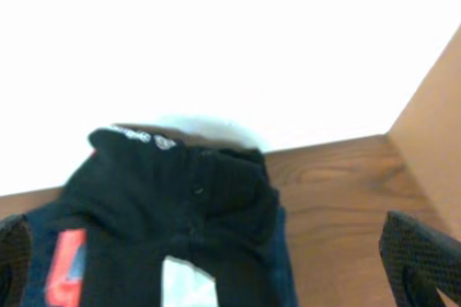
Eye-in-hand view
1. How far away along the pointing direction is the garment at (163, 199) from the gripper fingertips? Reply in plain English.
Approx. 223 mm.
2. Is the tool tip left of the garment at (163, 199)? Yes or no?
no
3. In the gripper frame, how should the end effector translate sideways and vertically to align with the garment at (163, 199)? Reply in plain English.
Shift 41 mm to the left and 163 mm down.
